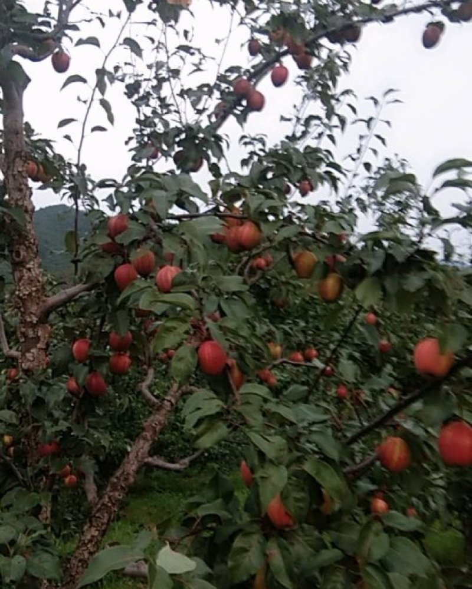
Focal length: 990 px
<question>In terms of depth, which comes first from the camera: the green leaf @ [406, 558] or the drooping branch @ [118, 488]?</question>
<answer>The green leaf</answer>
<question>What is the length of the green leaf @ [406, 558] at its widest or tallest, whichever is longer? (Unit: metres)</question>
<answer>Roughly 0.1m</answer>
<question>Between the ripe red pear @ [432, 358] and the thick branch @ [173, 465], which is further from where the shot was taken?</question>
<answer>The thick branch</answer>
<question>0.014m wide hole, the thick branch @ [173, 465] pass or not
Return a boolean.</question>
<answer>False</answer>
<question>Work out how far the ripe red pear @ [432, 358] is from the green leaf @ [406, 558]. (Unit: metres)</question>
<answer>Roughly 0.4m</answer>
